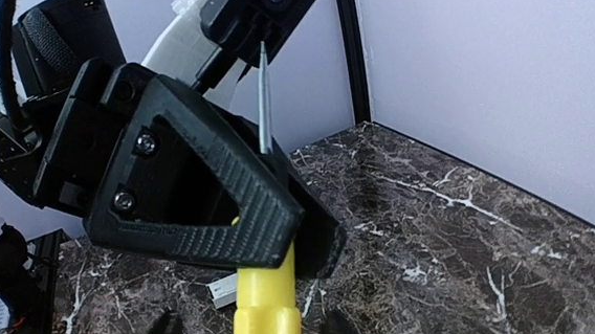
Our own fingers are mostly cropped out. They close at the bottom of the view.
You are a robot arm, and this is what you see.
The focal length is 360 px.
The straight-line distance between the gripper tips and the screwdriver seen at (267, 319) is 17 mm.
